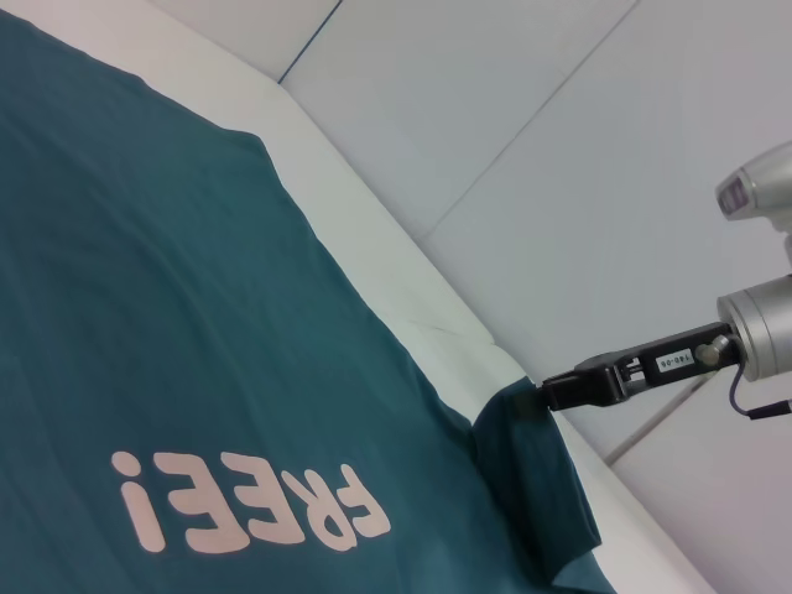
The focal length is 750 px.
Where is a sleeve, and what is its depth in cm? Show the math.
Position in the image: (533, 483)
Endpoints: (507, 516), (578, 480)
Apparent size = √((578 − 507)² + (516 − 480)²) = 80 px
Real size ≈ 5.9 cm
Depth = focal length × real size / apparent size = 750 × 5.9 / 80 = 55.3 cm
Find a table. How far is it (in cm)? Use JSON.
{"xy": [396, 297], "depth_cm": 77.6}
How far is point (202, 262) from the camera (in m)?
0.51
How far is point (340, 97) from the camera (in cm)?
112.9
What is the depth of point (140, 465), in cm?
32.3
